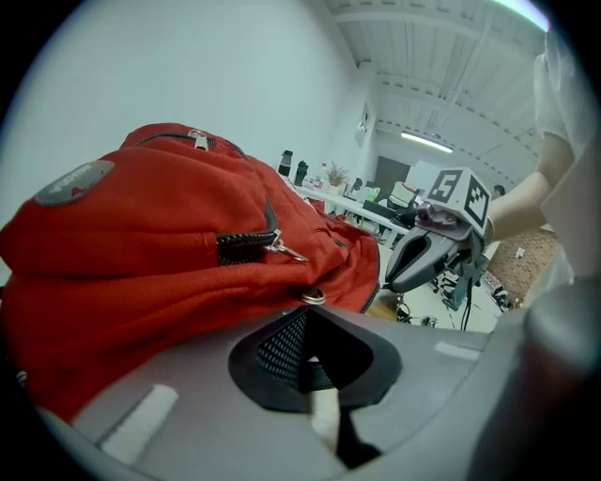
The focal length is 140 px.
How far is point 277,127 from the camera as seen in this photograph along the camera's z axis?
91.6 centimetres

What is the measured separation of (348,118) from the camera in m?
1.463

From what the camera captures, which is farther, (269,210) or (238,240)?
(269,210)

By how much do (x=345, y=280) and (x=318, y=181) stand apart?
3.275ft

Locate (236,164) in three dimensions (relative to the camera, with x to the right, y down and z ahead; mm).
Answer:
(-59, -66, 111)

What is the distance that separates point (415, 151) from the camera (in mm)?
2978

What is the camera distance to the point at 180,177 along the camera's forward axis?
5.4 cm

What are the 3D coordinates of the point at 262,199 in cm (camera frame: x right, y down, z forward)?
(-2.9, -2.8, 9.7)

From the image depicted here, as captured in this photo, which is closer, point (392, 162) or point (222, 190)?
point (222, 190)

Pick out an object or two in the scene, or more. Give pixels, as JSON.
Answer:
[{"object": "bag", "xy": [169, 236]}]

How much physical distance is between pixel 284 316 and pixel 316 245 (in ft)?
0.207

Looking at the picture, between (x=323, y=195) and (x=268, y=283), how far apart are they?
95.3 centimetres

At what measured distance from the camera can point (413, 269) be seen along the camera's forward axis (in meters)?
0.156

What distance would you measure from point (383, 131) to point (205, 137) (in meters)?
4.781

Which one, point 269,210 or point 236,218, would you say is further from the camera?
point 269,210

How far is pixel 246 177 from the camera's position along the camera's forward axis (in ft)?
0.345

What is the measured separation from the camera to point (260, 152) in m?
0.921

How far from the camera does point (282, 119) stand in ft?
2.972
